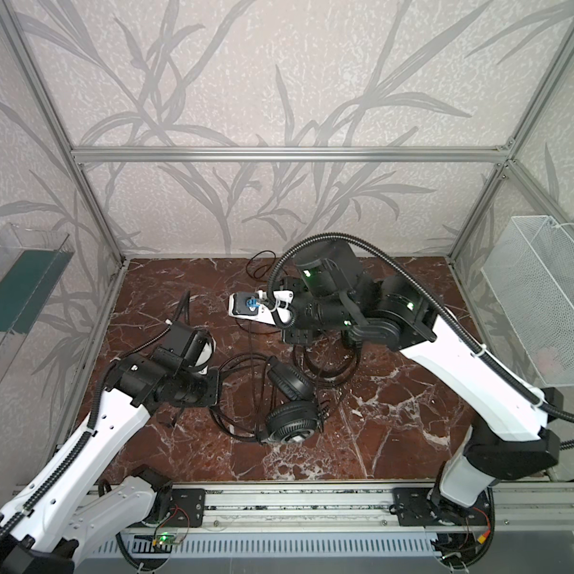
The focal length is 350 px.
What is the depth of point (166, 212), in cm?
113.6
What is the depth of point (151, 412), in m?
0.505
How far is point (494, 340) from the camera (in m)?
1.073
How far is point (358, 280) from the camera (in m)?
0.430
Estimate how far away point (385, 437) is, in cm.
85.1
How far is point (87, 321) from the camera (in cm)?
108.6
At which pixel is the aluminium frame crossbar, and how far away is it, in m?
(78, 153), 0.955 m
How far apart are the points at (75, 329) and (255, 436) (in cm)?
68.4
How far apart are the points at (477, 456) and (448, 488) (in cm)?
20.1
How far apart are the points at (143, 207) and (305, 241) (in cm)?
84.9
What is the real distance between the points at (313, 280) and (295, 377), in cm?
28.3
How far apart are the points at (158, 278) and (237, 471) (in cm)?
66.1
